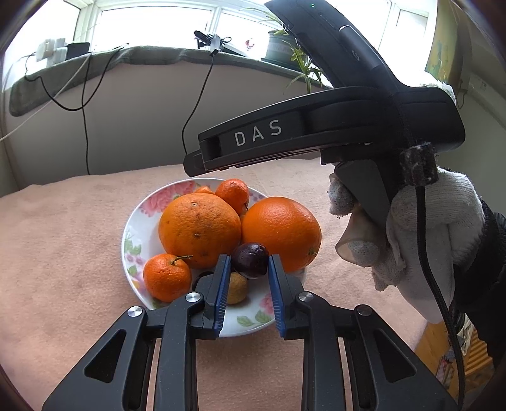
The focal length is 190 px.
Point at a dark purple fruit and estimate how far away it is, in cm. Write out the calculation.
Position in the image: (250, 257)
Endpoints: (249, 242), (249, 279)
Span in pixels = 279 − 242 = 37 px
Real span ≈ 2.2 cm
Depth = focal length × real span ÷ span in pixels = 190 × 2.2 ÷ 37 = 11.3 cm
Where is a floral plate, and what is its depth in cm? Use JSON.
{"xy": [250, 315], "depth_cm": 13.5}
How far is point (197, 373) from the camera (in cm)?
10.6
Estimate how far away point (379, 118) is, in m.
0.053
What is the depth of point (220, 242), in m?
0.147
